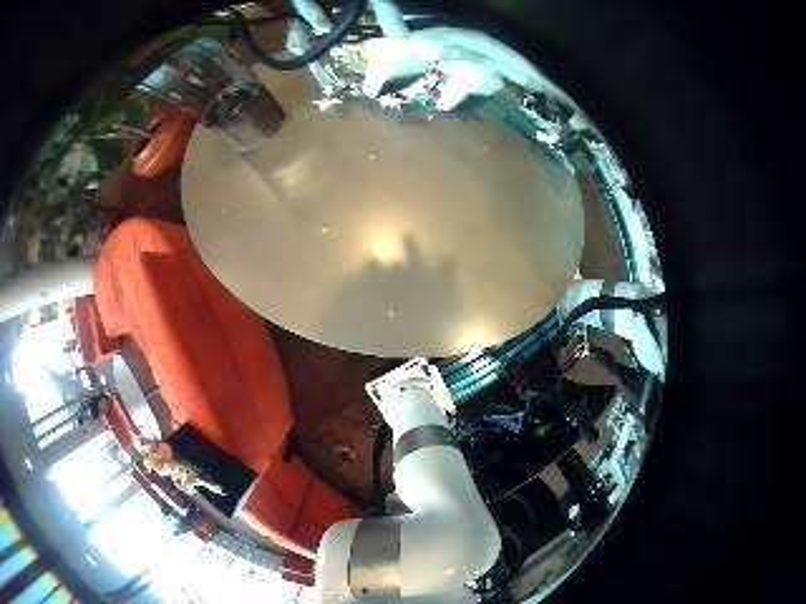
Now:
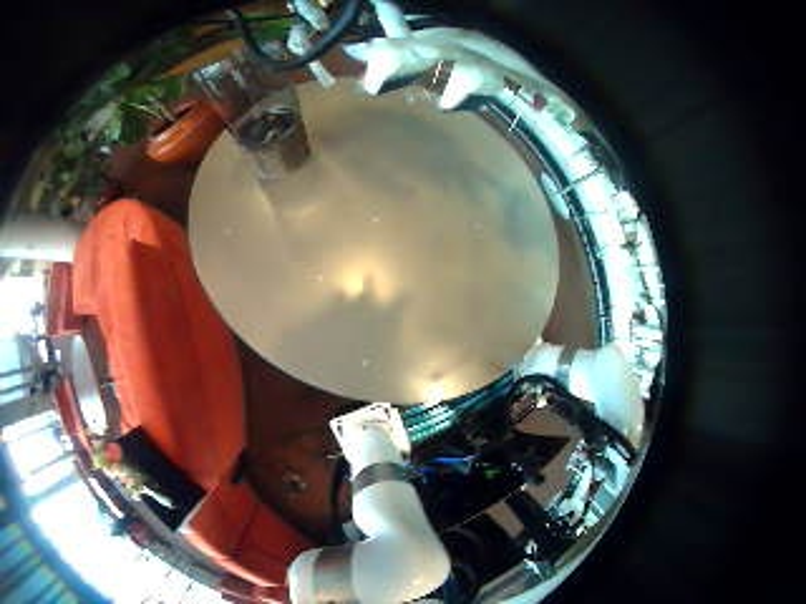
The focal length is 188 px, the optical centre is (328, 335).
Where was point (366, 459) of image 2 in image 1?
[407, 422]
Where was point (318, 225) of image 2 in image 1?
[311, 178]
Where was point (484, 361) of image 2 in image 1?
[525, 301]
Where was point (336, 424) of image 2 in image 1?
[372, 387]
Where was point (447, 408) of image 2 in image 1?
[490, 360]
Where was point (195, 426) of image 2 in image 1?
[239, 412]
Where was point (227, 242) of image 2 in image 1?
[225, 222]
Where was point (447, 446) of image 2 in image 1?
[494, 403]
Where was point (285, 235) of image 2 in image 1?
[279, 197]
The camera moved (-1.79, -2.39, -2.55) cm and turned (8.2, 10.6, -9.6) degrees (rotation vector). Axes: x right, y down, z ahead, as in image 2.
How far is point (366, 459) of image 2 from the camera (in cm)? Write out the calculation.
Match in image 1: (407, 422)
Lens distortion: too large to triangulate
Estimated depth ≈ 26.5 cm
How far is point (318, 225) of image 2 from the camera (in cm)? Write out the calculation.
Match in image 1: (311, 178)
Lens distortion: too large to triangulate
Estimated depth ≈ 27.9 cm
